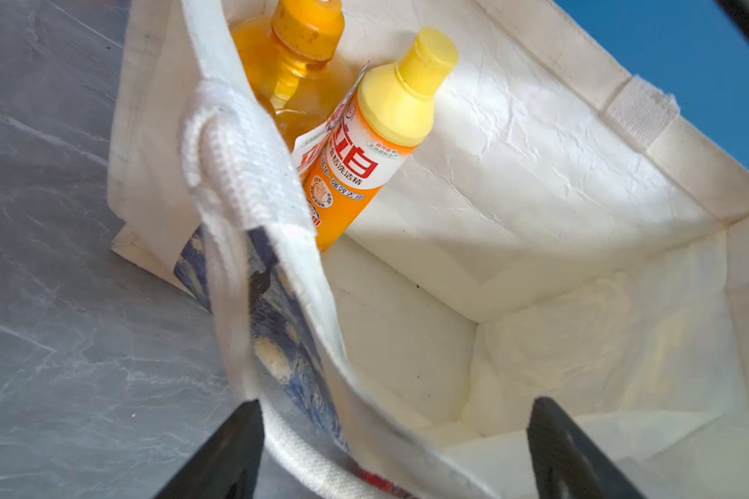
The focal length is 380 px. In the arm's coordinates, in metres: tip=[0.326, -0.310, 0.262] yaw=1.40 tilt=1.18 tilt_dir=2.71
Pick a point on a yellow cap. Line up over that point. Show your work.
Yellow cap: pixel (431, 58)
Going straight down, the gripper lands at: (215, 472)
Gap right in the image ~ 0.024 m
Gap up in the image ~ 0.168 m
Image right, in the arm's axes = (cos(yaw), sin(yaw)) = (cos(1.40), sin(1.40)) = (0.170, 0.985)
Image up, in the arm's axes = (-sin(yaw), cos(yaw)) = (-0.985, 0.170)
Move = gap right * image right + gap up * image up = 0.024 * (0.170, 0.985) + 0.168 * (-0.985, 0.170) = (-0.161, 0.052) m
New position = tip + move = (0.326, -0.310) + (-0.161, 0.052) = (0.165, -0.258) m
Distance to move = sqrt((-0.161)**2 + 0.052**2) = 0.169 m
Lined up before the move (within 0.02 m)? 0.169 >= 0.02, so no
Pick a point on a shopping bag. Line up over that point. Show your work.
Shopping bag: pixel (565, 258)
Going straight down, the gripper lands at: (215, 472)
Gap right in the image ~ 0.215 m
Gap up in the image ~ 0.141 m
Image right, in the arm's axes = (cos(yaw), sin(yaw)) = (cos(1.40), sin(1.40)) = (0.170, 0.985)
Image up, in the arm's axes = (-sin(yaw), cos(yaw)) = (-0.985, 0.170)
Move = gap right * image right + gap up * image up = 0.215 * (0.170, 0.985) + 0.141 * (-0.985, 0.170) = (-0.102, 0.236) m
New position = tip + move = (0.326, -0.310) + (-0.102, 0.236) = (0.224, -0.074) m
Distance to move = sqrt((-0.102)**2 + 0.236**2) = 0.257 m
Lined up before the move (within 0.02 m)? 0.257 >= 0.02, so no
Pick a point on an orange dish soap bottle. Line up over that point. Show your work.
Orange dish soap bottle: pixel (387, 119)
Going straight down, the gripper lands at: (215, 472)
Gap right in the image ~ 0.021 m
Gap up in the image ~ 0.163 m
Image right, in the arm's axes = (cos(yaw), sin(yaw)) = (cos(1.40), sin(1.40)) = (0.170, 0.985)
Image up, in the arm's axes = (-sin(yaw), cos(yaw)) = (-0.985, 0.170)
Move = gap right * image right + gap up * image up = 0.021 * (0.170, 0.985) + 0.163 * (-0.985, 0.170) = (-0.157, 0.048) m
New position = tip + move = (0.326, -0.310) + (-0.157, 0.048) = (0.169, -0.262) m
Distance to move = sqrt((-0.157)**2 + 0.048**2) = 0.164 m
Lined up before the move (within 0.02 m)? 0.164 >= 0.02, so no
